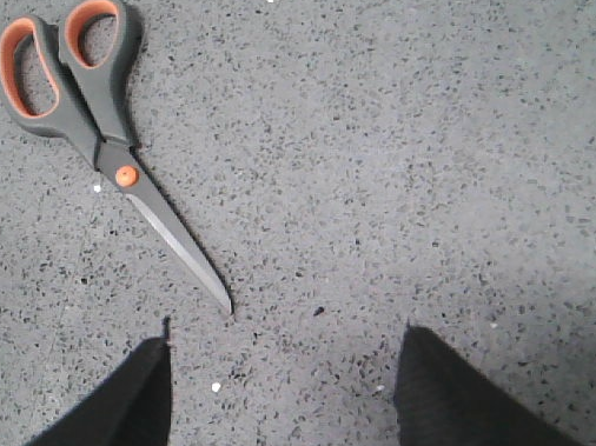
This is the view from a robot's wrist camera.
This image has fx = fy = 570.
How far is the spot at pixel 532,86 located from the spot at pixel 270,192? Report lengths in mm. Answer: 119 mm
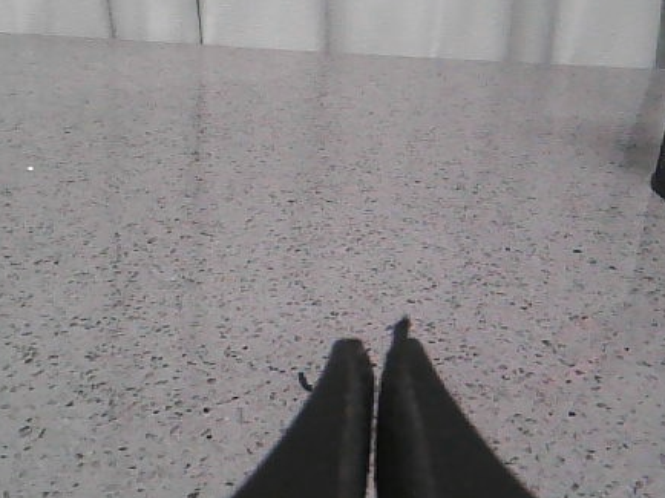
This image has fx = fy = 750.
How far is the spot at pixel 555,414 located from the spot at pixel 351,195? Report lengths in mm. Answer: 171 mm
